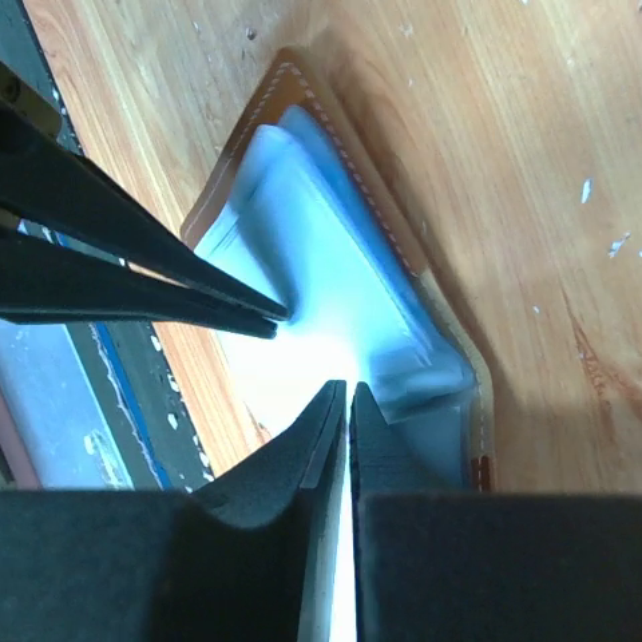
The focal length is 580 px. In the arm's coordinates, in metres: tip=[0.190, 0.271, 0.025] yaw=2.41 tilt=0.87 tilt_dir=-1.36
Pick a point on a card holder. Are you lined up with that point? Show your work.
Card holder: pixel (289, 87)
Going straight down, the gripper lands at: (374, 379)
Gap right in the picture ~ -0.024 m
Gap up in the picture ~ 0.073 m
Picture right, in the arm's axes = (cos(yaw), sin(yaw)) = (cos(2.41), sin(2.41)) = (-0.744, 0.668)
Picture up, in the arm's axes = (-sin(yaw), cos(yaw)) = (-0.668, -0.744)
Move = gap right * picture right + gap up * picture up = -0.024 * (-0.744, 0.668) + 0.073 * (-0.668, -0.744) = (-0.031, -0.070) m
Goal = tip + move = (0.190, 0.271) + (-0.031, -0.070) = (0.159, 0.201) m
Length of the move = sqrt((-0.031)**2 + (-0.070)**2) = 0.077 m
Lined up (within 0.02 m)? 0.077 >= 0.02, so no
